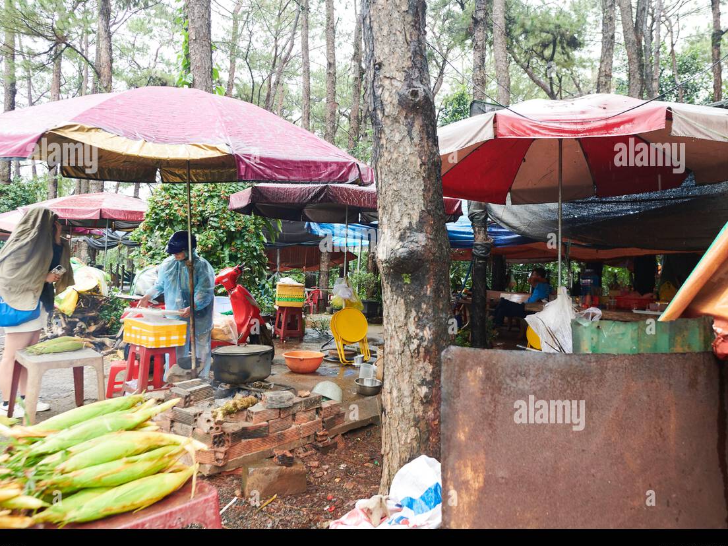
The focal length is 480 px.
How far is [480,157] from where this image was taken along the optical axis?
5.91m

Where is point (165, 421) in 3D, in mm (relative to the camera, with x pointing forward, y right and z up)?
(3951, -1639, -1225)

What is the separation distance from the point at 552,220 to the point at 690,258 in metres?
3.34

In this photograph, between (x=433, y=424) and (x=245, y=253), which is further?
(x=245, y=253)

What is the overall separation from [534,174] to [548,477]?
5478 millimetres

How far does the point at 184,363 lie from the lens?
5866 millimetres

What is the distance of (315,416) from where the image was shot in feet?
14.1

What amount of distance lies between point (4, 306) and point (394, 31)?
430 centimetres

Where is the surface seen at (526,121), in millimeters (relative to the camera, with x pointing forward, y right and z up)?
(3834, 1281, 1194)

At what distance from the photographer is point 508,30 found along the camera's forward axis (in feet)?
59.6

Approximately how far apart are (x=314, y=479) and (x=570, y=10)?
21.3 metres

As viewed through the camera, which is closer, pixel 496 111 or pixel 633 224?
pixel 496 111

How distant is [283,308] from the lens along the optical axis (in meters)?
10.2

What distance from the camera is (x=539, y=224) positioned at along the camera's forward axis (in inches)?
306

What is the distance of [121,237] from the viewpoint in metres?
19.9

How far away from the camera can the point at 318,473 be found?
12.6ft

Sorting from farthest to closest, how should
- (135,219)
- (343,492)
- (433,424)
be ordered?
(135,219)
(343,492)
(433,424)

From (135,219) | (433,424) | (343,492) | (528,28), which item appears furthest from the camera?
(528,28)

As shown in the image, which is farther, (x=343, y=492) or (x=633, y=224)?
(x=633, y=224)

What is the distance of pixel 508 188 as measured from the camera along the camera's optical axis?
6730 mm

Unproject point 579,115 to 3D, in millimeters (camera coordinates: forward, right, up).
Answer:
(3819, 1687, 1233)

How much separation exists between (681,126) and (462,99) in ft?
44.8
